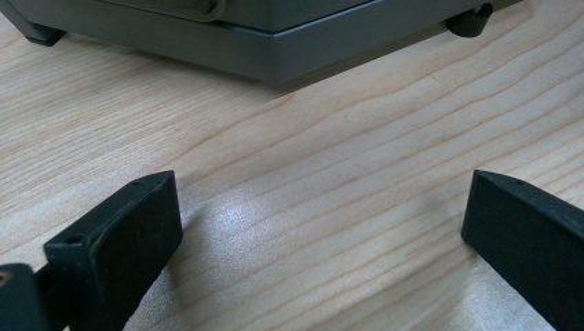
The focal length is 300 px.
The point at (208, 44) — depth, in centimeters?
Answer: 11.3 cm
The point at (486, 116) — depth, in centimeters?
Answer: 13.1 cm
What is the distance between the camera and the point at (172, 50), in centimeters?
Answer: 12.2 cm
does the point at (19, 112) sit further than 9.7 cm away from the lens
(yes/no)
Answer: yes
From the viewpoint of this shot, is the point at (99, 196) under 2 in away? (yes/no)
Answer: no
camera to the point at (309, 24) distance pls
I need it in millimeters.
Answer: 102 mm
